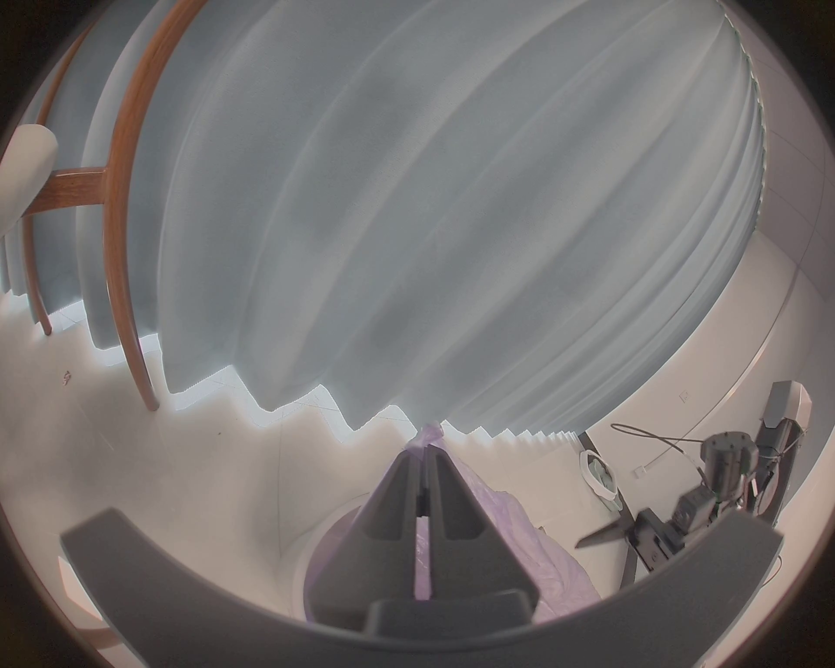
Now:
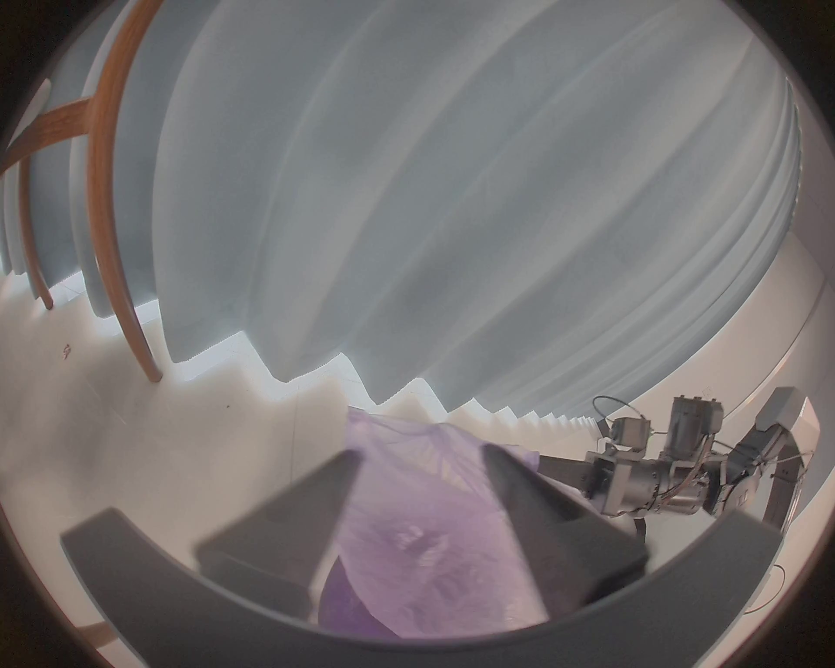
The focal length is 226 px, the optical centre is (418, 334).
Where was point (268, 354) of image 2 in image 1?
[255, 386]
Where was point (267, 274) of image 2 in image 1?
[255, 318]
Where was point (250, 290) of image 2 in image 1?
[239, 331]
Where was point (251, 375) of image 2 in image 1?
[239, 406]
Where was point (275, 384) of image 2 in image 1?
[261, 412]
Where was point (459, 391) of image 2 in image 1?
[429, 414]
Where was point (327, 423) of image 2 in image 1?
[308, 447]
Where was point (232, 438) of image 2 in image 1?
[224, 461]
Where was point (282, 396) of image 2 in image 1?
[268, 423]
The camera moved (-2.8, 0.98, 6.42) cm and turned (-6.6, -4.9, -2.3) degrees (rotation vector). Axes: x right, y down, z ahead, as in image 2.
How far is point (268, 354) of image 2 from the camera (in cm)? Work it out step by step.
Same point in image 1: (255, 386)
Lens distortion: too large to triangulate
Depth by eye ≈ 34.5 cm
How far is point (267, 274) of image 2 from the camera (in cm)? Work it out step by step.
Same point in image 1: (255, 318)
Lens distortion: too large to triangulate
Depth by eye ≈ 28.3 cm
